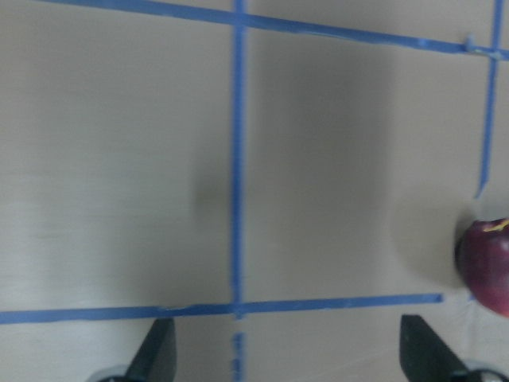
**Question:** side-to-side offset of the maroon apple from fingertips
(in cm)
**Answer:** right: 19.0 cm

**Question:** What's the distance from my viewpoint to the maroon apple in cm?
**Answer:** approximately 33.1 cm

